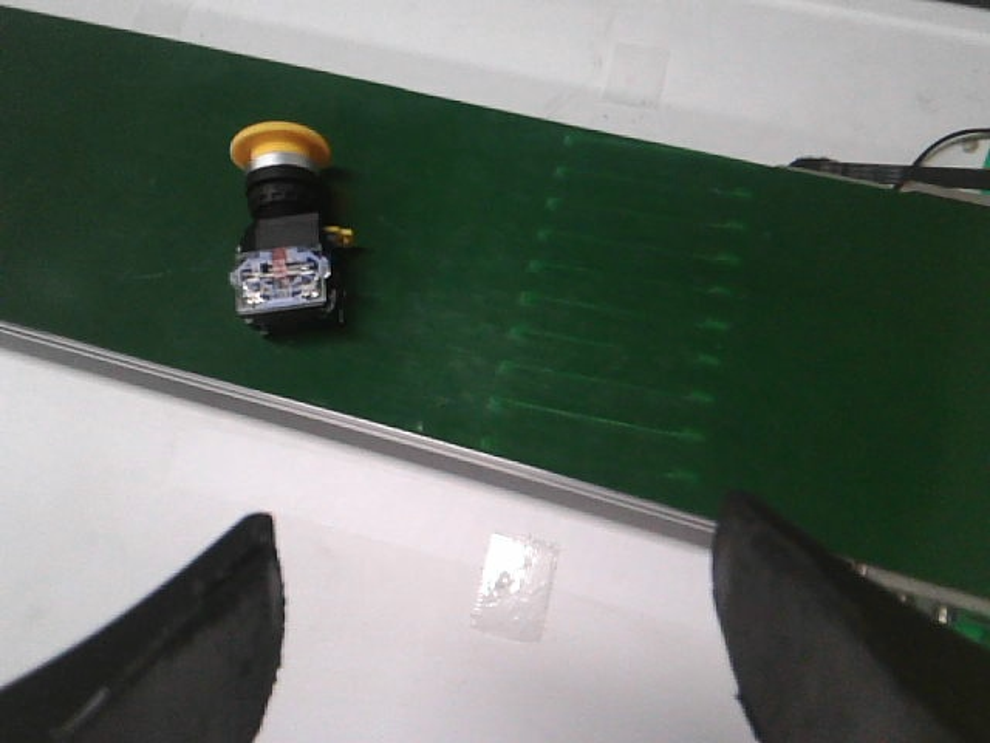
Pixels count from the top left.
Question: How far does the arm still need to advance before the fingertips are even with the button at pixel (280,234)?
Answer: Approximately 196 millimeters

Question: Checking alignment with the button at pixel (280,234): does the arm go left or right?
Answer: Left

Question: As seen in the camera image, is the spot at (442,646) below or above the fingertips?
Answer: Below

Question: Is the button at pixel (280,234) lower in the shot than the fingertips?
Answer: No

